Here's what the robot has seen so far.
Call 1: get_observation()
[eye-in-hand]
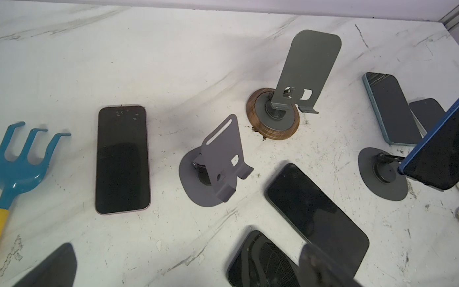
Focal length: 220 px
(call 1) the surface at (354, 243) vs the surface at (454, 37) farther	surface at (454, 37)
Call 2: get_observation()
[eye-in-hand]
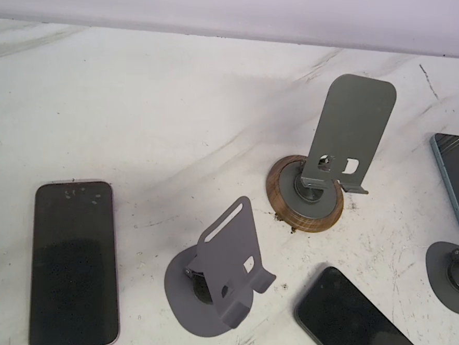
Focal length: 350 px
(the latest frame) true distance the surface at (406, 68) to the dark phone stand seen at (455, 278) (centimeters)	33
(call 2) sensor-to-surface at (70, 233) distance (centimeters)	31
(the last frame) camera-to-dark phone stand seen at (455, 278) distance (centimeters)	40
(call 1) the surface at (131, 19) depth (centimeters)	39
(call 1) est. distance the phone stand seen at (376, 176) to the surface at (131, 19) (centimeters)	50
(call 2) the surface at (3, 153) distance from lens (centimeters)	35
